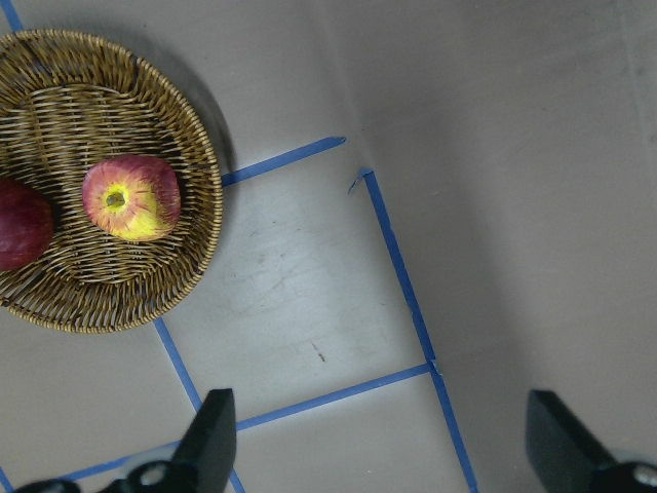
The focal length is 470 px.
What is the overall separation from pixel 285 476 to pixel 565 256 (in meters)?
0.366

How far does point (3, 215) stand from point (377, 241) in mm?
315

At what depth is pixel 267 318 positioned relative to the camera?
1.538 ft

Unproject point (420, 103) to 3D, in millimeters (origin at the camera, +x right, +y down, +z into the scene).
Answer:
(76, -124, 413)

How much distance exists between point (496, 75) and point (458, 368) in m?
0.278

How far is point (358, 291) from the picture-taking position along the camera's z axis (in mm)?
460

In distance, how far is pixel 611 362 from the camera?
469 millimetres

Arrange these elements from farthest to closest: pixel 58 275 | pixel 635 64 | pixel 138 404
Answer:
pixel 138 404 > pixel 58 275 > pixel 635 64

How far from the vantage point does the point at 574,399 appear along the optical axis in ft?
1.587

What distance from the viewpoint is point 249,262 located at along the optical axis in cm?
45.4

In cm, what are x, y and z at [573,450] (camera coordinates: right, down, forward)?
(5.9, 5.0, 11.5)

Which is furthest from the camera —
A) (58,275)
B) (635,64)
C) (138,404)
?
(138,404)

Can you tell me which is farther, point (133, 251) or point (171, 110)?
point (133, 251)

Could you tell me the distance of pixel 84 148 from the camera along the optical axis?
425mm

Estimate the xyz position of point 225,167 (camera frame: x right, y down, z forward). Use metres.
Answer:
(-0.098, -0.071, 0.433)

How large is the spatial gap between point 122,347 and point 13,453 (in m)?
0.183

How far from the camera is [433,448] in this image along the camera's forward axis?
19.82 inches

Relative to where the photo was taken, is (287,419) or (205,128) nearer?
(205,128)

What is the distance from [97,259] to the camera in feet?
1.494

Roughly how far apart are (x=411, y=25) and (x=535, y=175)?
0.558 ft

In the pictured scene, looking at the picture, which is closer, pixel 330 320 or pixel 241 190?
pixel 241 190

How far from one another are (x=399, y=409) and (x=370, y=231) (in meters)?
0.192

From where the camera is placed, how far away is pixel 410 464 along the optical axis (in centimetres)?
50.9
